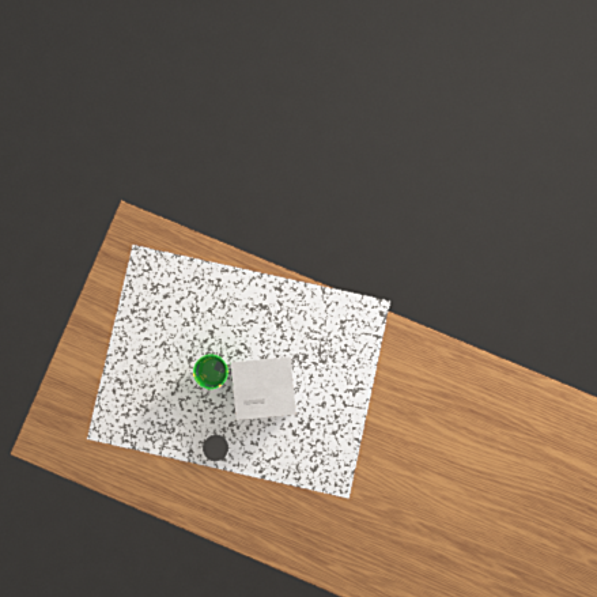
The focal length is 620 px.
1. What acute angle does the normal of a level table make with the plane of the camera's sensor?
approx. 84°
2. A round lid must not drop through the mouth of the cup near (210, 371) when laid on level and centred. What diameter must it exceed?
approx. 60mm
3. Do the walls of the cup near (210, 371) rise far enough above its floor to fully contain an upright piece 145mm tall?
no
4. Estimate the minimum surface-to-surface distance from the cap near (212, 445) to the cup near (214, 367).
approx. 97mm
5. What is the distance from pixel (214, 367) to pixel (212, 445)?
approx. 150mm
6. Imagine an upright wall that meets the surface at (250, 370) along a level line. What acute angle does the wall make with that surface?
approx. 90°
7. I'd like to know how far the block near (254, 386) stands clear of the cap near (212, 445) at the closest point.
approx. 48mm
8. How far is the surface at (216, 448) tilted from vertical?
approx. 90°
